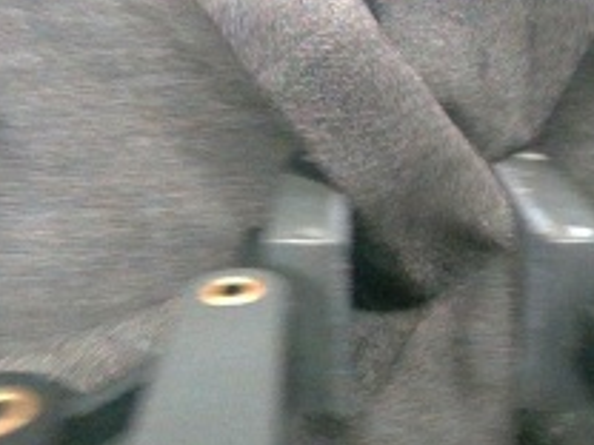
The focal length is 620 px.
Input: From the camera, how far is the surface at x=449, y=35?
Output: 11.6 centimetres.
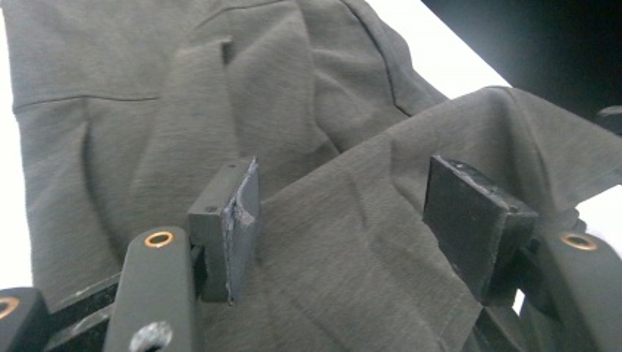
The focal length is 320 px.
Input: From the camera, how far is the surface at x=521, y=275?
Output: 7.0 centimetres.
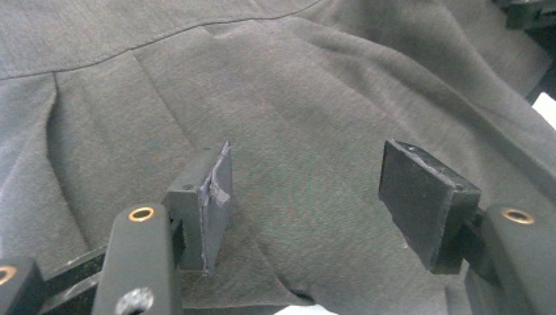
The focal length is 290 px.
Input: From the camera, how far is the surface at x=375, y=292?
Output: 15.4 centimetres.
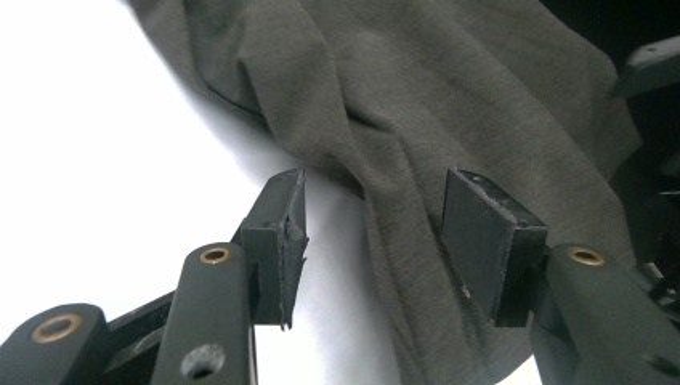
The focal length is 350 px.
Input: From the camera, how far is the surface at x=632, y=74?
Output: 15.9 centimetres.
